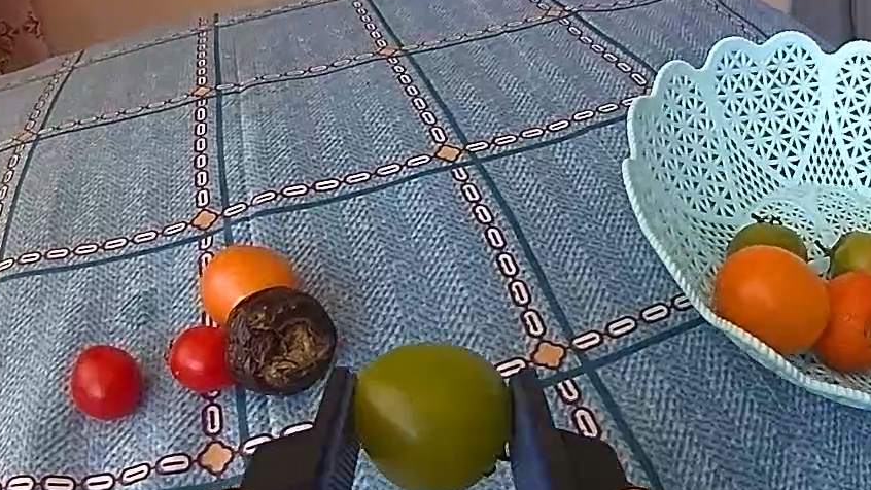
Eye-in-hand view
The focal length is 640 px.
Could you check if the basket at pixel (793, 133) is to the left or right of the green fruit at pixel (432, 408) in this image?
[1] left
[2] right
2
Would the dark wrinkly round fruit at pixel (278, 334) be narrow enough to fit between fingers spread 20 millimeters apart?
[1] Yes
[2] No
2
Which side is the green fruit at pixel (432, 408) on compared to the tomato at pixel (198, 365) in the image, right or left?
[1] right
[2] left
1
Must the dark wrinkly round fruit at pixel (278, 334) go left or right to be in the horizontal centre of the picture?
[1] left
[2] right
2
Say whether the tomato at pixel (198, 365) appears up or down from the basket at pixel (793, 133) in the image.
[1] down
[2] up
1
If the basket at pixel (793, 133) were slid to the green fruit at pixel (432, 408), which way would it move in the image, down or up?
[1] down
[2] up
1
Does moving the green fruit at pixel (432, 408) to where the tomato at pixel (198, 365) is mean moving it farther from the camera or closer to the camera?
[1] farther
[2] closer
1
